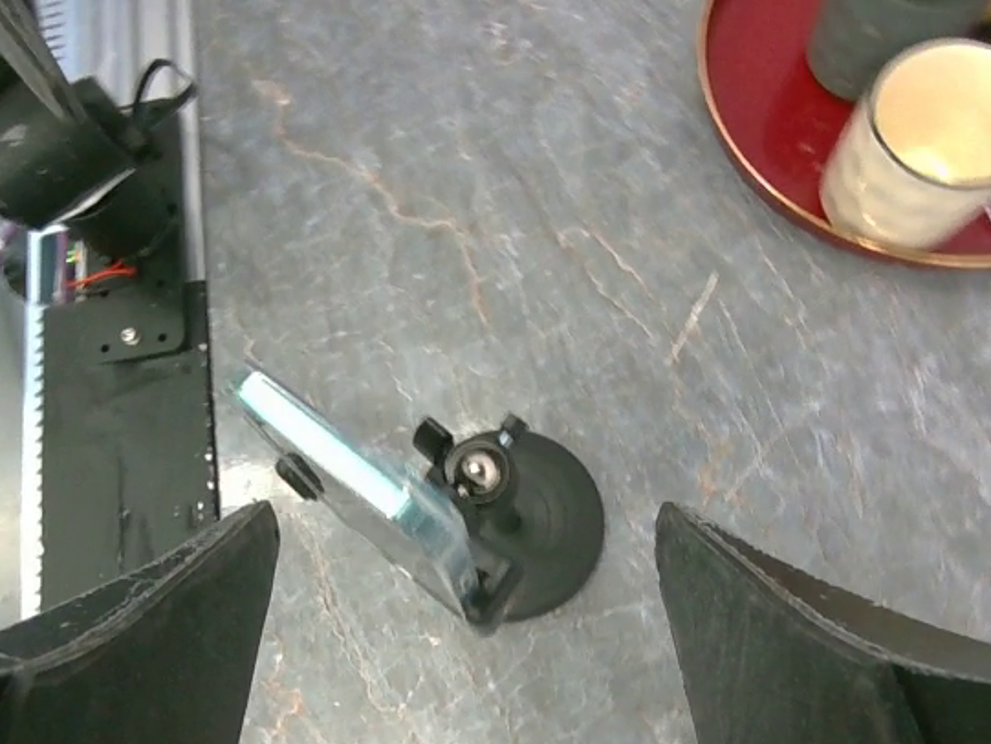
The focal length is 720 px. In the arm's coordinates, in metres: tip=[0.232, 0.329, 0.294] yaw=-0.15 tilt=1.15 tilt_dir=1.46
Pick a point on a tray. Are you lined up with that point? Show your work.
Tray: at (777, 123)
Going straight down, the gripper lands at: (488, 566)
Offset right in the image ≈ 0.183 m
Offset up in the image ≈ 0.301 m
Image right, in the arm's axes = (cos(yaw), sin(yaw)) = (cos(-0.15), sin(-0.15)) = (0.989, -0.149)
Image up, in the arm's axes = (-sin(yaw), cos(yaw)) = (0.149, 0.989)
Move = offset right × image right + offset up × image up = 0.183 × (0.989, -0.149) + 0.301 × (0.149, 0.989) = (0.226, 0.270) m
New position = tip + move = (0.232, 0.329) + (0.226, 0.270) = (0.458, 0.599) m
Distance to move = √(0.226² + 0.270²) = 0.352 m
Lined up (within 0.02 m)? 0.352 ≥ 0.02, so no
